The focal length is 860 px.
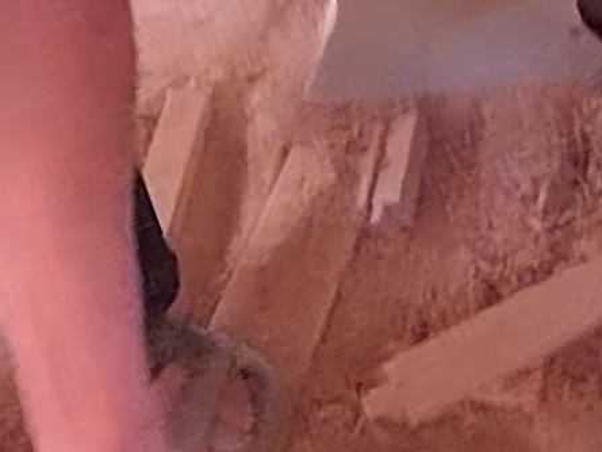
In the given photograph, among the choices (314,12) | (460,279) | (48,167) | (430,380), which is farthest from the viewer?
(314,12)

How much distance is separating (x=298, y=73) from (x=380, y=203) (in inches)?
11.10

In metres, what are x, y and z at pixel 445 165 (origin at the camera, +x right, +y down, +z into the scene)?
(0.155, -0.064, 0.916)

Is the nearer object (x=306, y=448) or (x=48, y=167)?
(x=48, y=167)

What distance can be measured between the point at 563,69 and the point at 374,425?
0.451 m

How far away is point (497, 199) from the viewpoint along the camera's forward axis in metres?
0.870

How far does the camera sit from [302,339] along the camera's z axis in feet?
2.763

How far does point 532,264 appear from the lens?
81.6 centimetres

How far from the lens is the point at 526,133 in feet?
3.020

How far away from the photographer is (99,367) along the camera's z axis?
0.351 meters

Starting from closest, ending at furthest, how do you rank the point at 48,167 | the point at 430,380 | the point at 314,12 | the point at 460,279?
the point at 48,167 → the point at 430,380 → the point at 460,279 → the point at 314,12

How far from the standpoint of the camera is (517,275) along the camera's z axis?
2.658 feet

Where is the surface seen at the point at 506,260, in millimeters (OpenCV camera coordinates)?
(198, 33, 823)

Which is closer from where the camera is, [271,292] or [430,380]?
[430,380]

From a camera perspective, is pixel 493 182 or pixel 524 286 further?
pixel 493 182

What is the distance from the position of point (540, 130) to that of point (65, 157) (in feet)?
2.252

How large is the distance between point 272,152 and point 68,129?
68.6 centimetres

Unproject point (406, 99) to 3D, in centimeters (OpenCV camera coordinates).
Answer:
(11.8, -14.2, 96.0)

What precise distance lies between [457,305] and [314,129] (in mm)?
307

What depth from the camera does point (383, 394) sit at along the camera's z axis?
71.9 centimetres

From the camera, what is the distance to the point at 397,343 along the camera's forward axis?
795 mm

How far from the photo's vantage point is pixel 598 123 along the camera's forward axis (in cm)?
90.1

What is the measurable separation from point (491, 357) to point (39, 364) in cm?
48.5
